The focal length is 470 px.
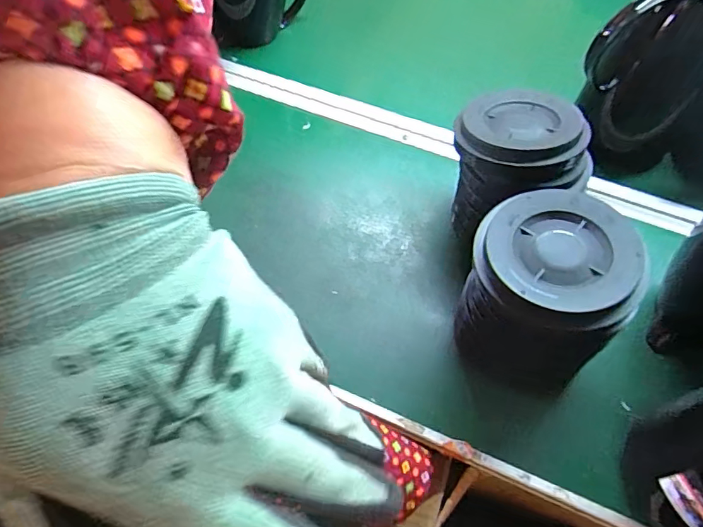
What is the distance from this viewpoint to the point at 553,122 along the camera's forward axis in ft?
1.458

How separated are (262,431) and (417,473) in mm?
254

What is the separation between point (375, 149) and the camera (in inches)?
23.67

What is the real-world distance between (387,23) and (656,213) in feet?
2.611

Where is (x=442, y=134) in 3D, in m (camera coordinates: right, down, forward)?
(0.117, -0.165, 0.600)

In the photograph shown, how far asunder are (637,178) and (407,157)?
294 millimetres

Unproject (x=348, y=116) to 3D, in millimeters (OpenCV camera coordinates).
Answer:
(-4, -197, 629)

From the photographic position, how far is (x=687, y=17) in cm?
51.9

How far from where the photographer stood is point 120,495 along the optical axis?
0.381 feet

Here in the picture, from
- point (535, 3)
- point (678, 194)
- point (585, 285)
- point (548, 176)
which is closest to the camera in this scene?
point (585, 285)

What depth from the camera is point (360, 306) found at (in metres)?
0.480

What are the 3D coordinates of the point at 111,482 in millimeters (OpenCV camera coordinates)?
(-59, 54, 116)

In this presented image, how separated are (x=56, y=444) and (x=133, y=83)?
0.113m

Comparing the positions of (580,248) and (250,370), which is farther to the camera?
(580,248)

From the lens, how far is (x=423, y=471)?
358mm

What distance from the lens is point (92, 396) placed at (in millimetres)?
117

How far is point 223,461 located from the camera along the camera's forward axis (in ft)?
0.420

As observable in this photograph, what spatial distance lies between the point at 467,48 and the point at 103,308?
1.126m

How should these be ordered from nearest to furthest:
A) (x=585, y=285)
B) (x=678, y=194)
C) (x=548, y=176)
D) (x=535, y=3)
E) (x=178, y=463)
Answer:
(x=178, y=463)
(x=585, y=285)
(x=548, y=176)
(x=678, y=194)
(x=535, y=3)

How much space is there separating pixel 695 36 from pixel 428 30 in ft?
2.137

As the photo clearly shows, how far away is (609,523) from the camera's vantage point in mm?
385

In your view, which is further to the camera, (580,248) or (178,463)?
(580,248)

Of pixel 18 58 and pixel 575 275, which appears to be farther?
pixel 575 275
